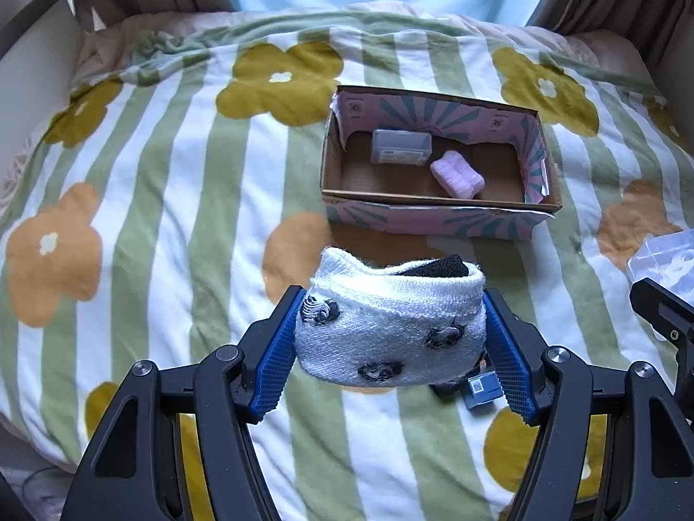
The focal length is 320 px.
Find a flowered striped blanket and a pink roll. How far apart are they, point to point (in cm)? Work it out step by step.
Flowered striped blanket: pixel (154, 206), depth ≈ 43.5 cm
Pink roll: pixel (456, 174), depth ≈ 47.8 cm
Gap across the image ≈ 52.0 cm
Depth gap = 47.8 - 43.5 = 4.3 cm
Distance = sqrt(gap across the image^2 + depth gap^2) = sqrt(52.0^2 + 4.3^2) = 52.2 cm
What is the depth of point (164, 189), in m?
0.450
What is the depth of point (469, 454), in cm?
31.5
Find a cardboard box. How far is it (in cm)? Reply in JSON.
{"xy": [435, 219], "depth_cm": 42.4}
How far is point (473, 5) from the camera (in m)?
0.834
